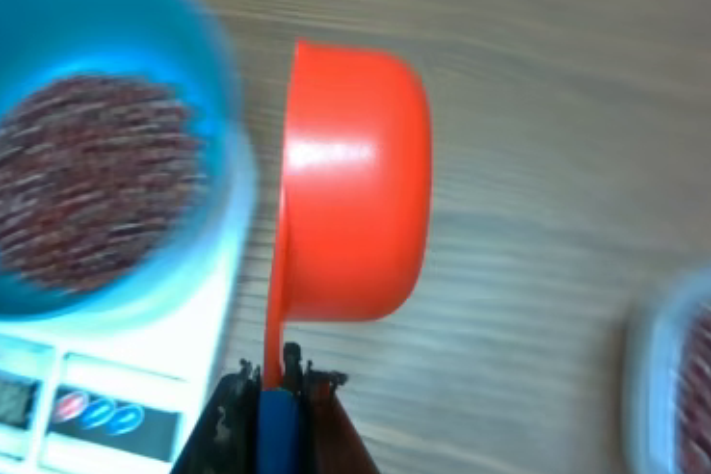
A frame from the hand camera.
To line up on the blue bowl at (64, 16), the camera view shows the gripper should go up.
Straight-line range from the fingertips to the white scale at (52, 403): 0.252 m.
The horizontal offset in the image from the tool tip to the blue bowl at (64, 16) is 0.117 m to the left.
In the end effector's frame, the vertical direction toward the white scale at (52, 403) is down.
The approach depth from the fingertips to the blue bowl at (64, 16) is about 0.248 m.
